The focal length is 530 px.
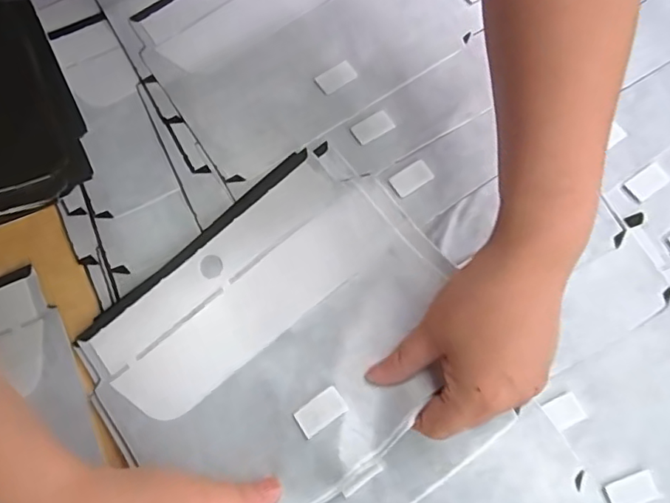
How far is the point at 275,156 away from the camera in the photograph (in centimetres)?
43.0

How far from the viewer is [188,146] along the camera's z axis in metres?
0.425

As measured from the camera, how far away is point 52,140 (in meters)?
0.404

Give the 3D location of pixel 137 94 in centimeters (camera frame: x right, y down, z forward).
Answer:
(-17.7, -14.1, 43.8)

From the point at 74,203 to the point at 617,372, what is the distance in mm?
435

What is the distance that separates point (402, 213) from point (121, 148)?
0.241 meters

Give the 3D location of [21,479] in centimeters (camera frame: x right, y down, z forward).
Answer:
(-16.2, 11.7, 25.9)

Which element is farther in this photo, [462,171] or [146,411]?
[462,171]

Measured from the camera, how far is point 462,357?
322mm

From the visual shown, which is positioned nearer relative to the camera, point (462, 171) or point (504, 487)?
point (504, 487)

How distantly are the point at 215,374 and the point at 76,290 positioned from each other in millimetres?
135

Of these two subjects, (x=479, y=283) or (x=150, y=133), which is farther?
(x=150, y=133)

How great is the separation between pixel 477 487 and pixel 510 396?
110 millimetres

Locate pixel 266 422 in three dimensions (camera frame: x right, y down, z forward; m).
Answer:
(-0.050, 0.115, 0.370)

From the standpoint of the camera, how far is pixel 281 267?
0.406m

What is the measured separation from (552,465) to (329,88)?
32.0 centimetres

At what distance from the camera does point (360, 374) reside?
373 millimetres

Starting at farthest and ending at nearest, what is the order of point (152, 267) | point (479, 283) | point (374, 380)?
point (152, 267), point (374, 380), point (479, 283)

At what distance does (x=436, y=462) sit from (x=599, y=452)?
113 mm

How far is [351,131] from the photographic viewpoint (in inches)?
17.33

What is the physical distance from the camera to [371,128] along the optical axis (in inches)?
17.35

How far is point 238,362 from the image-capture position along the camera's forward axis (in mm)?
387

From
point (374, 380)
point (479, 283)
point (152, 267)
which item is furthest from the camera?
point (152, 267)
